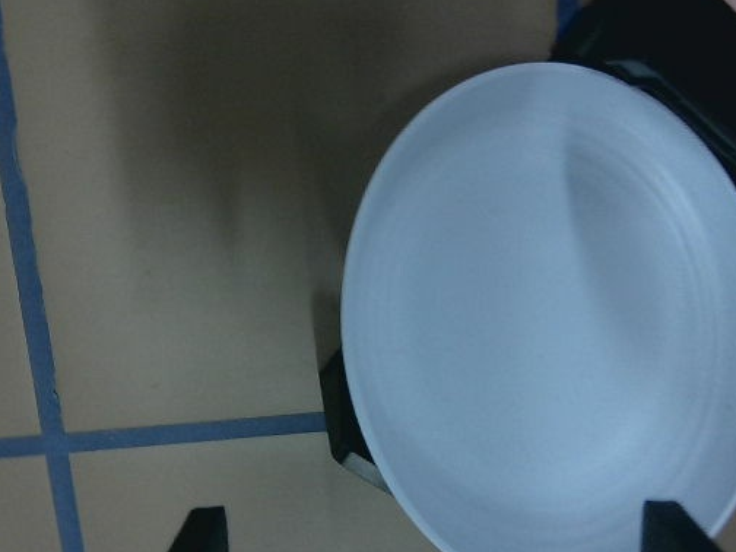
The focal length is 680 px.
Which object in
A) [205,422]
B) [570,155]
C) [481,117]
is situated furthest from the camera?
[205,422]

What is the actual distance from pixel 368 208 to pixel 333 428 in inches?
3.50

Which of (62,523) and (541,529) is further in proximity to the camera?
(62,523)

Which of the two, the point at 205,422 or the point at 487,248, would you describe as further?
the point at 205,422

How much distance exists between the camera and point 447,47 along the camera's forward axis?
0.28m

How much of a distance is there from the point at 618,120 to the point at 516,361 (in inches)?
4.25

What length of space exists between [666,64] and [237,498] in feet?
0.88

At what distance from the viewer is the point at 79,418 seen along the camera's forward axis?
0.30 m

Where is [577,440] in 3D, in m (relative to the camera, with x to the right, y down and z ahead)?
(0.093, 0.073, 0.298)

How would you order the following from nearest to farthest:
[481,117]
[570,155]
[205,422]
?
[481,117]
[570,155]
[205,422]

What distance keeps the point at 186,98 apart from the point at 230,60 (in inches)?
0.92

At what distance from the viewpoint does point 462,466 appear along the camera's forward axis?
0.28m

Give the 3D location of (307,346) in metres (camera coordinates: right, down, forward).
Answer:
(-0.027, 0.032, 0.307)

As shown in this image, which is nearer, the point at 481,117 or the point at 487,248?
the point at 481,117

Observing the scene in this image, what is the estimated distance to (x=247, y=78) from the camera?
0.908 feet

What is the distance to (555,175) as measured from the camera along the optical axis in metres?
0.28

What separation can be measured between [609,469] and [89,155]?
256 millimetres

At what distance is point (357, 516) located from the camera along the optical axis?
33.1cm

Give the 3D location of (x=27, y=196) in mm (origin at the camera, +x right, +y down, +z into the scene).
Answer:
(-138, -32, 276)

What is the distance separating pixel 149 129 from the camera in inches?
10.88

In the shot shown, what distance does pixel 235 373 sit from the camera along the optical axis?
306 mm

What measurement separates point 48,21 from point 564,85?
200 mm

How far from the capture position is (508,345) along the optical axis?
292 millimetres
